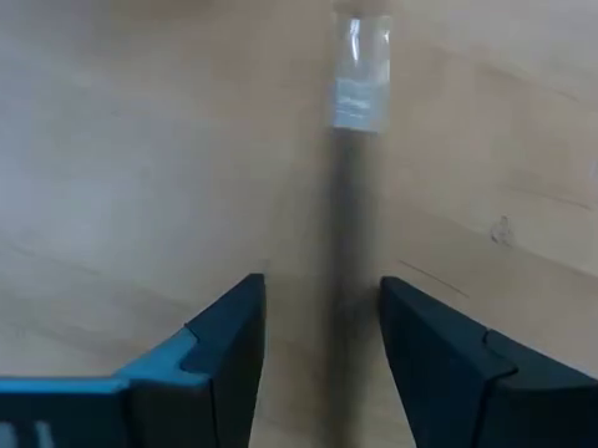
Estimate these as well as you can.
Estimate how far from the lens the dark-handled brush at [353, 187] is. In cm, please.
10.3 centimeters

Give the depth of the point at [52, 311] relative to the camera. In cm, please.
9.9 centimeters

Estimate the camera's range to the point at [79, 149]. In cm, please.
9.9 centimeters

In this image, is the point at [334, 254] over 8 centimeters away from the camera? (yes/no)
yes

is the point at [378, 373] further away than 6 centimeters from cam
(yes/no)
yes

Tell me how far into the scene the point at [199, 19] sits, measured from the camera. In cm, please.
9.9 centimeters

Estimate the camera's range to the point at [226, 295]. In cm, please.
8.9 centimeters

